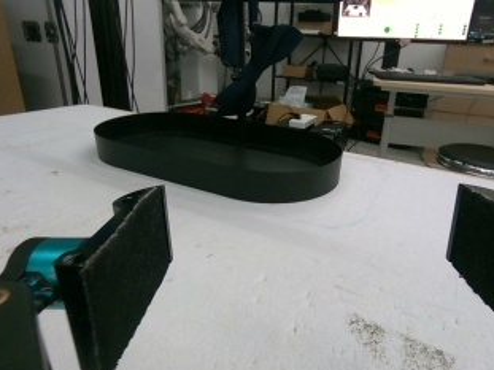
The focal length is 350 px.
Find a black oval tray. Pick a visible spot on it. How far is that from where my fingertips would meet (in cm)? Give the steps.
Where the fingertips would meet: at (300, 210), depth ≈ 11.2 cm
Black oval tray: at (259, 162), depth ≈ 39.9 cm
Forward = object depth - fingertip depth = 39.9 - 11.2 = 28.7 cm
Right of the fingertips ≈ -2.4 cm
Down from the fingertips ≈ -3.8 cm
Total distance = sqrt(forward^2 + right^2 + down^2) = sqrt(28.7^2 + (-2.4)^2 + (-3.8)^2) = 29.0 cm
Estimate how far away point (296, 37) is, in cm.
34.1
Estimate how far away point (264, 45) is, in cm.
33.8
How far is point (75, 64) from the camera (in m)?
1.24
